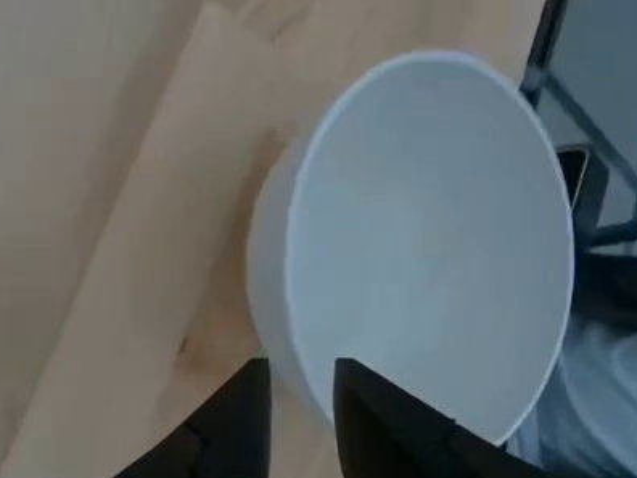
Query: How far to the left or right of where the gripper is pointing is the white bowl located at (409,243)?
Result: right: 58 millimeters
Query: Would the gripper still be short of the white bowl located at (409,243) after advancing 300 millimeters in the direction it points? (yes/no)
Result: no
